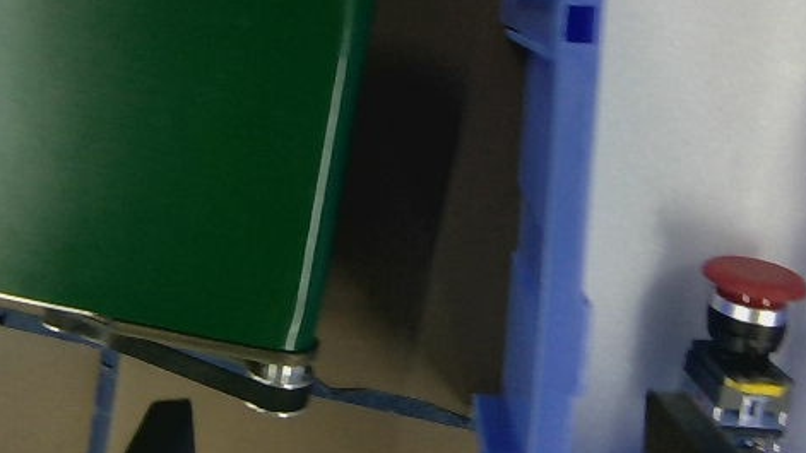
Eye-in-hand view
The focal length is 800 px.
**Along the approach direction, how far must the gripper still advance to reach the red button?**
about 0.150 meters

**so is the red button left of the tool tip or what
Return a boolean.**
false

